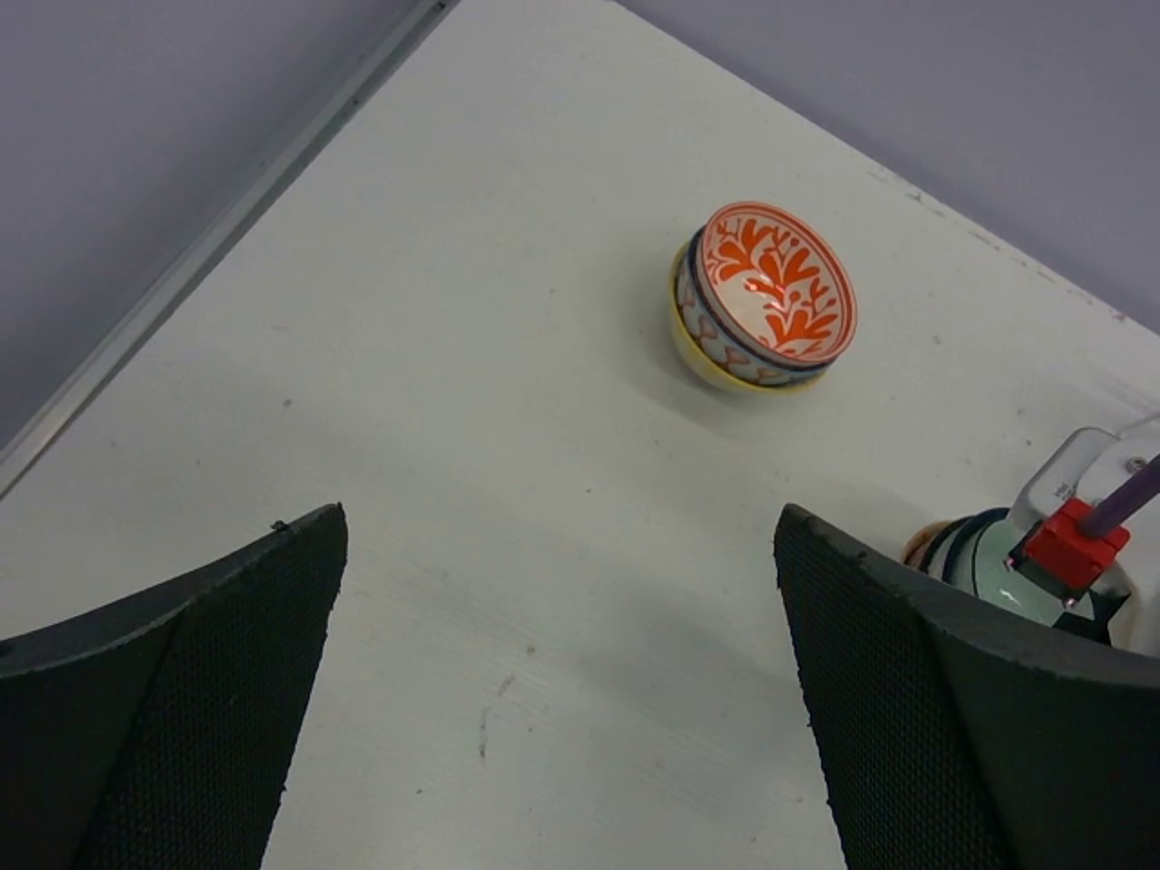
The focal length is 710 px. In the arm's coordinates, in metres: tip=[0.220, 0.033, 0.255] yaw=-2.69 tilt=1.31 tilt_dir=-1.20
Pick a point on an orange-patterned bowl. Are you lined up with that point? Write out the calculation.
Orange-patterned bowl: at (774, 281)
Going straight down, the gripper lands at: (430, 692)
Error right in the picture ≈ 0.199 m
Error up in the picture ≈ 0.264 m
Picture right, in the arm's axes = (cos(yaw), sin(yaw)) = (cos(-2.69), sin(-2.69)) = (-0.900, -0.436)
Picture up, in the arm's axes = (-sin(yaw), cos(yaw)) = (0.436, -0.900)
Move = error right × picture right + error up × picture up = 0.199 × (-0.900, -0.436) + 0.264 × (0.436, -0.900) = (-0.064, -0.324) m
Goal = tip + move = (0.220, 0.033) + (-0.064, -0.324) = (0.156, -0.291) m
Length of the move = √((-0.064)² + (-0.324)²) = 0.330 m
Lined up (within 0.02 m)? 0.330 ≥ 0.02, so no
